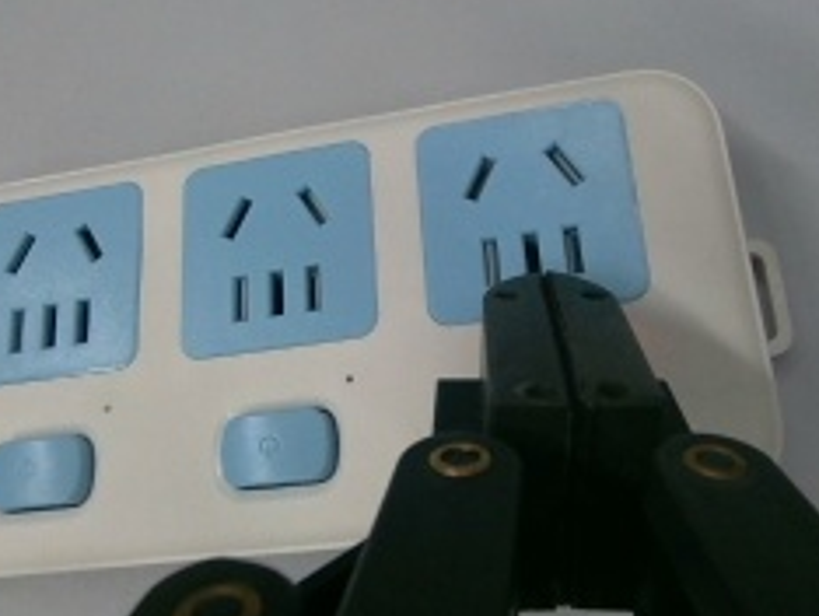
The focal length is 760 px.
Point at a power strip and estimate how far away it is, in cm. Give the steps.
Position in the image: (138, 344)
Opposite edges: (223, 144), (295, 547)
Apparent span = √((295 − 223)² + (547 − 144)²) = 409 px
True span ≈ 6.9 cm
Depth = focal length × true span ÷ apparent span = 760 × 6.9 ÷ 409 = 12.8 cm
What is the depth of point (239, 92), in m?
0.171
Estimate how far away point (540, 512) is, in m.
0.073
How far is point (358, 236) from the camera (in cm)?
12.3
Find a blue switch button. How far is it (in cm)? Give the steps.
Position in the image: (278, 449)
Opposite edges: (223, 453), (338, 443)
Apparent span = √((338 − 223)² + (453 − 443)²) = 115 px
True span ≈ 1.8 cm
Depth = focal length × true span ÷ apparent span = 760 × 1.8 ÷ 115 = 11.9 cm
